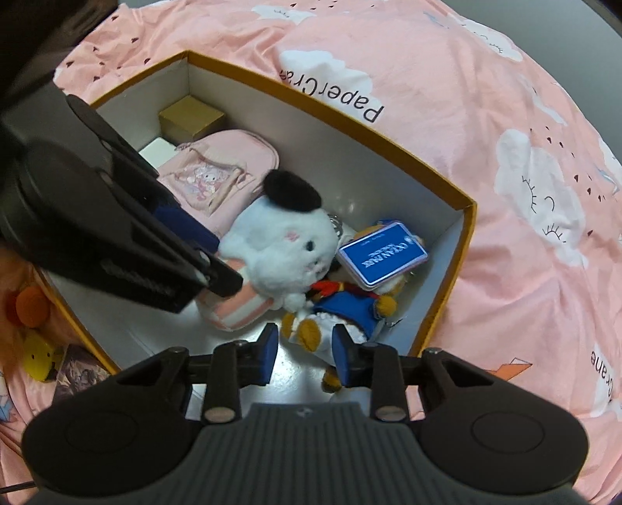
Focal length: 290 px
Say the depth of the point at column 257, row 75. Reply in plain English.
The camera's distance to the point at column 257, row 75 comes out to 20.4 cm.

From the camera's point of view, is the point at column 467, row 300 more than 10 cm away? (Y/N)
Y.

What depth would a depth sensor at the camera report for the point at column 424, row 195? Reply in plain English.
The camera's distance to the point at column 424, row 195 comes out to 20.6 cm.

